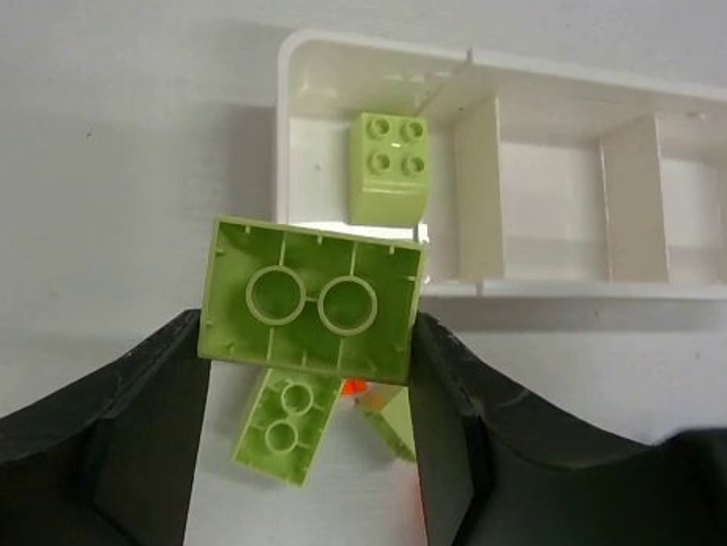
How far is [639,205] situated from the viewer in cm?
30.5

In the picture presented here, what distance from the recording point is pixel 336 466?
0.271 meters

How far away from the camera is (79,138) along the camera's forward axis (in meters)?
0.252

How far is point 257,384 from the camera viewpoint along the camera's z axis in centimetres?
24.6

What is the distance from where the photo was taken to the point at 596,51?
13.65 inches

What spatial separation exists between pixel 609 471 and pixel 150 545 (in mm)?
84

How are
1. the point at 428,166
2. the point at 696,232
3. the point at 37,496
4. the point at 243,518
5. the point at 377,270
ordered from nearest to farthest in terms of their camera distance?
the point at 37,496 → the point at 377,270 → the point at 243,518 → the point at 428,166 → the point at 696,232

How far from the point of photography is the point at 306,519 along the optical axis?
0.264 metres

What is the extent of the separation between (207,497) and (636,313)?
0.770ft

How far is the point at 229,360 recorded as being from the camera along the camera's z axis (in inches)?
5.44

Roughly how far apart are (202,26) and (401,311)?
0.199 metres

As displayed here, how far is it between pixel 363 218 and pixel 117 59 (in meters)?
0.128

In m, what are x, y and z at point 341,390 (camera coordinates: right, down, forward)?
(-0.009, 0.048, 0.252)

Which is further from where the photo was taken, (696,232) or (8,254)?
(696,232)

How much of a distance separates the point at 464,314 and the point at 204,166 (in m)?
0.140

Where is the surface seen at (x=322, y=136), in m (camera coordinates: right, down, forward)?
(-0.019, -0.063, 0.285)

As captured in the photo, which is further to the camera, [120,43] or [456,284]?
[120,43]

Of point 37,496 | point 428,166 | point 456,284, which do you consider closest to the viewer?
point 37,496

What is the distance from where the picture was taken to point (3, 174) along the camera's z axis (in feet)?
0.792

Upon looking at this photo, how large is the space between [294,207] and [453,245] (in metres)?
0.079

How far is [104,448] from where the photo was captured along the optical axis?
0.081 meters

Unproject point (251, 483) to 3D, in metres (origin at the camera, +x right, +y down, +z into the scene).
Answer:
(-0.047, 0.088, 0.258)

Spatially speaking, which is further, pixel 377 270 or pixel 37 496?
pixel 377 270
